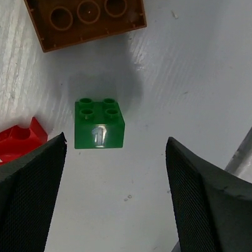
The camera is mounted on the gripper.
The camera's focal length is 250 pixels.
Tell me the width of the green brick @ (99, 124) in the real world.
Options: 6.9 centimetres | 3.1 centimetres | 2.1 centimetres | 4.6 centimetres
3.1 centimetres
